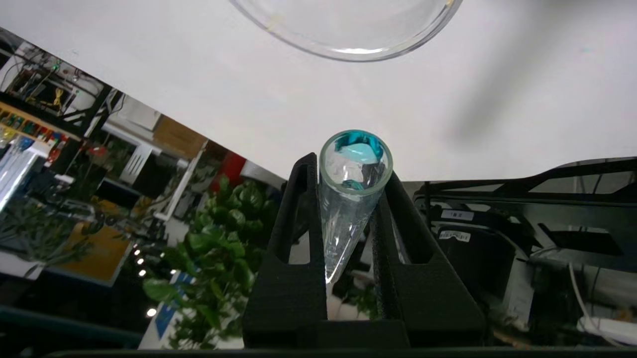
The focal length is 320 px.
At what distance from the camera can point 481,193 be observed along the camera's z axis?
326 mm

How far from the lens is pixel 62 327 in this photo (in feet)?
10.939

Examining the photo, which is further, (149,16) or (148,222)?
(148,222)

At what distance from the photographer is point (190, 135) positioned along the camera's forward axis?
2.274m

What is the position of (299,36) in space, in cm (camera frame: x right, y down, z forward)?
(-0.7, -5.9, 13.4)

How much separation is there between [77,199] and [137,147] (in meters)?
0.554

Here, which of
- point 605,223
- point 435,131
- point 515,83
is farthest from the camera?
point 605,223

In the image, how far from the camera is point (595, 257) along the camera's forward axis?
325 millimetres

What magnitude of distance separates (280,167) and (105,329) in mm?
4216

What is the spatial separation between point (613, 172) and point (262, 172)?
226.9cm

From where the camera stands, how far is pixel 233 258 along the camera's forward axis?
2.152 meters

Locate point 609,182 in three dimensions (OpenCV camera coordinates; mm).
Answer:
(229, 5, 247)

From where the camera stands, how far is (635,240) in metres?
0.267

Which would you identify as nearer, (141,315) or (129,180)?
(129,180)

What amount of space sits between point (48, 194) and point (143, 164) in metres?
0.634

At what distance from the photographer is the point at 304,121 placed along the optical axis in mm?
312

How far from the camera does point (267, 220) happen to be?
2225 mm
